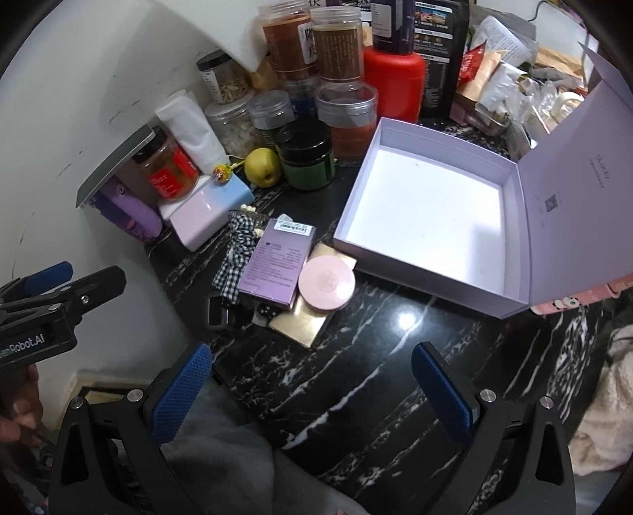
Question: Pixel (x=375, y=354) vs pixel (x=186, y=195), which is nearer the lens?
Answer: pixel (x=375, y=354)

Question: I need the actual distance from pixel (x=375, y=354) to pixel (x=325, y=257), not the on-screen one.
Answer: 114 mm

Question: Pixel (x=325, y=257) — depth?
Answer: 219 mm

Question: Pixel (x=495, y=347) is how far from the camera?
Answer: 215 mm

